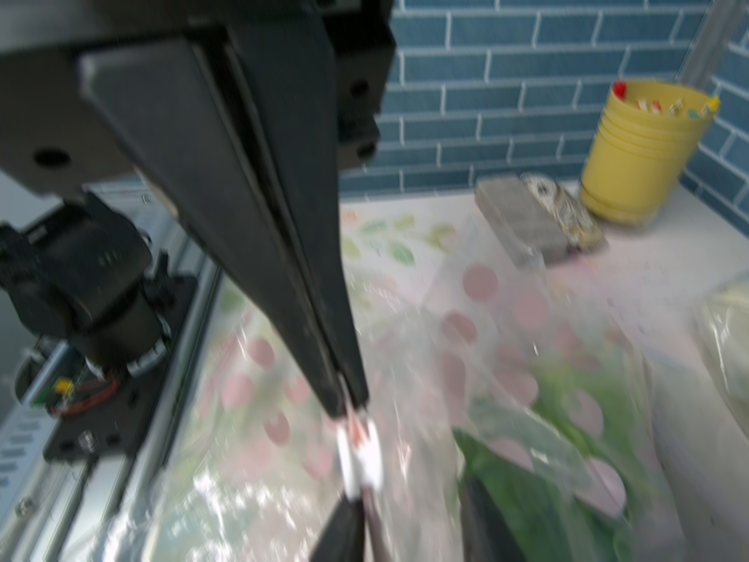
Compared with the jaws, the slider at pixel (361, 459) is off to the left.
